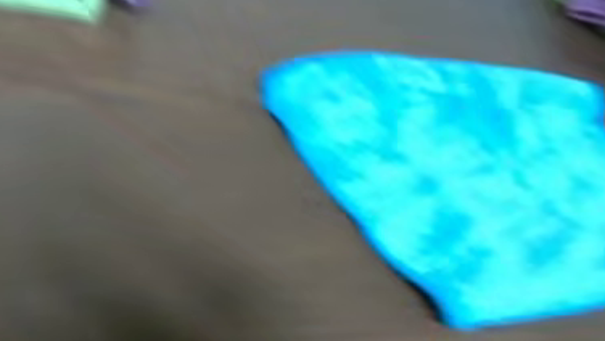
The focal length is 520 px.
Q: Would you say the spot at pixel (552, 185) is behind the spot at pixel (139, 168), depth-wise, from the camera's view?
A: yes
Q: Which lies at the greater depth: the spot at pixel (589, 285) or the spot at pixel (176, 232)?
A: spot at pixel (589, 285)
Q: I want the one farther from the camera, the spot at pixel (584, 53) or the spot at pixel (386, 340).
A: spot at pixel (584, 53)
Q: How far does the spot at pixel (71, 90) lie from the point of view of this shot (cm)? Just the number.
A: 29.1
